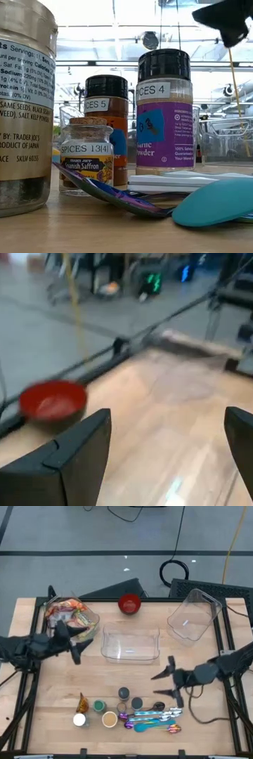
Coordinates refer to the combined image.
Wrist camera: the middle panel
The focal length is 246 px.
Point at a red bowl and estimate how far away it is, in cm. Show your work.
Pixel: (53, 400)
Endpoints: (19, 401), (86, 401)
Size in pixels = 86 - 19 = 67 px
Physical size ≈ 10.8 cm
Distance from the camera = focal length · physical size / size in pixels = 246 · 10.8 / 67 = 39.7 cm
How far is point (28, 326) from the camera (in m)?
2.998
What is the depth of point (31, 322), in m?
3.132
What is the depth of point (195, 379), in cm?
60.1
